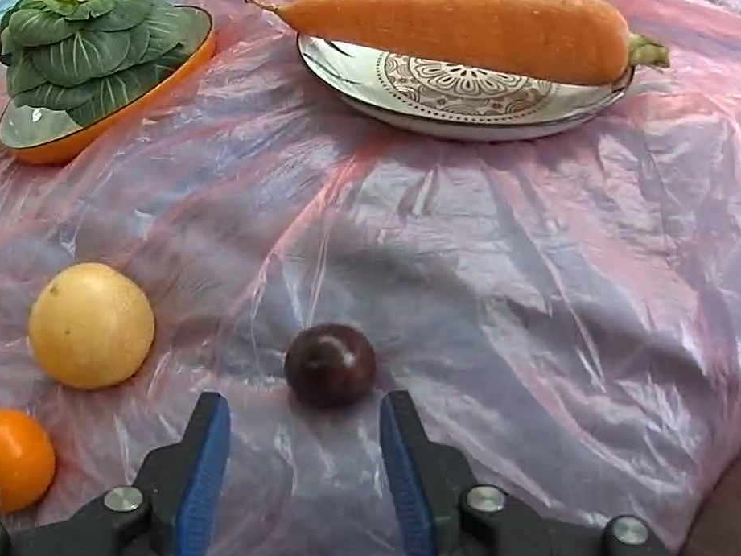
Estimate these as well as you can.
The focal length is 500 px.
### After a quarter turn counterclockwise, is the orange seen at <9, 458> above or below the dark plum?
below

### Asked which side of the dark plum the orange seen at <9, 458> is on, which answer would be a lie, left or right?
right

